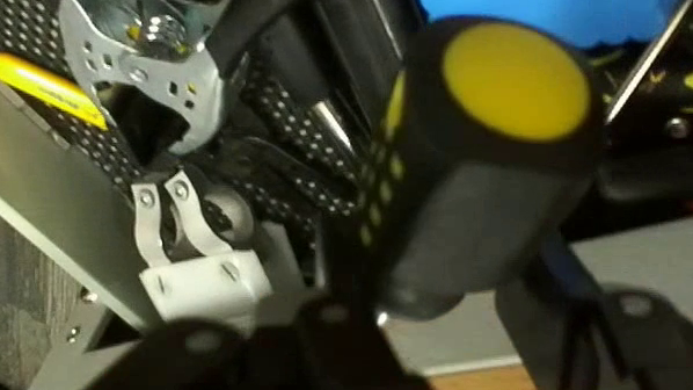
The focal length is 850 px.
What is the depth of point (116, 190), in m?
0.449
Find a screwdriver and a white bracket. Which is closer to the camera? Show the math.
Screwdriver: pixel (489, 166), depth ≈ 11.8 cm
White bracket: pixel (206, 287), depth ≈ 39.3 cm
Depths: 11.8 < 39.3
Closer to the camera: screwdriver
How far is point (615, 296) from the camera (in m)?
0.131
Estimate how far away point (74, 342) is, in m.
0.423
